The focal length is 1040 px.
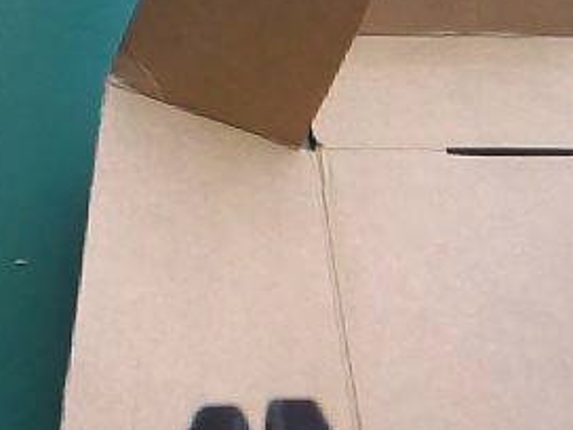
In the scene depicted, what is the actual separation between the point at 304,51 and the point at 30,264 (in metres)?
0.137

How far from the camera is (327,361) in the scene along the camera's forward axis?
1.168 feet

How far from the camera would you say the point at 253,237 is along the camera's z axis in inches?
15.41

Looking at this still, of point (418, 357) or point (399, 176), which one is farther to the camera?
point (399, 176)

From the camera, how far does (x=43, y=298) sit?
0.381 meters

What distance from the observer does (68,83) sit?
487mm

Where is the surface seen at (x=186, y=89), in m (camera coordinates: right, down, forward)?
(-0.041, -0.051, 0.424)

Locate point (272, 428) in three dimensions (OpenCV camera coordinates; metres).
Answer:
(-0.001, 0.022, 0.109)

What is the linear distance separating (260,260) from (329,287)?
27 mm

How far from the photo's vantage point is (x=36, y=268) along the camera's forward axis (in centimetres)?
39.2

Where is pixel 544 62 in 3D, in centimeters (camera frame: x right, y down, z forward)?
(12.7, -7.5, 51.9)

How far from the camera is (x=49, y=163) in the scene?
1.446 ft

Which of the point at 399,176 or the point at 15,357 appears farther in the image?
the point at 399,176

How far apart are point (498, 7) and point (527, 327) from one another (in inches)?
8.31

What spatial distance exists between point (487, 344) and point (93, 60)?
0.243m

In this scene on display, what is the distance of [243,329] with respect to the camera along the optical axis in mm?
353

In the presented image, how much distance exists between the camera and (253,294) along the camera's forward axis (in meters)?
0.369

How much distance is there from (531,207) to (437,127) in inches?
2.54

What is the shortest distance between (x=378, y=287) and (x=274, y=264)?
0.130ft

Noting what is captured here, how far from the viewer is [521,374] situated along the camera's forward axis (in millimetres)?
363
